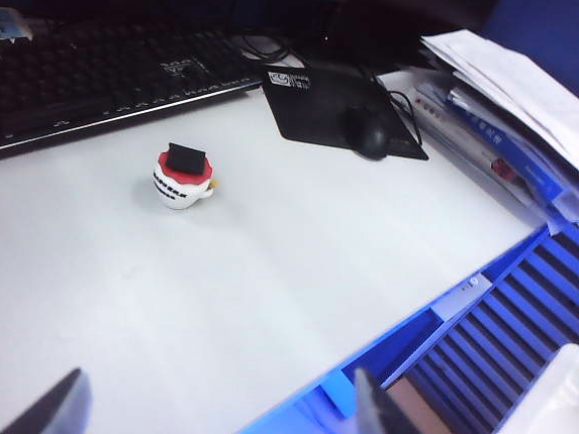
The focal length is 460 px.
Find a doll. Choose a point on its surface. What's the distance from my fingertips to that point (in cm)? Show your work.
Where the fingertips would meet: pixel (219, 376), depth ~ 9.5 cm
Doll: pixel (182, 177), depth ~ 41.3 cm
Ahead = object depth - fingertip depth = 41.3 - 9.5 = 31.8 cm
Right of the fingertips ~ -6.5 cm
Down from the fingertips ~ -5.2 cm
Distance = sqrt(ahead**2 + right**2 + down**2) = sqrt(31.8**2 + (-6.5)**2 + (-5.2)**2) = 32.9 cm
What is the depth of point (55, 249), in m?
0.371
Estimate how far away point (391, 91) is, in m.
0.816
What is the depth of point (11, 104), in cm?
42.8
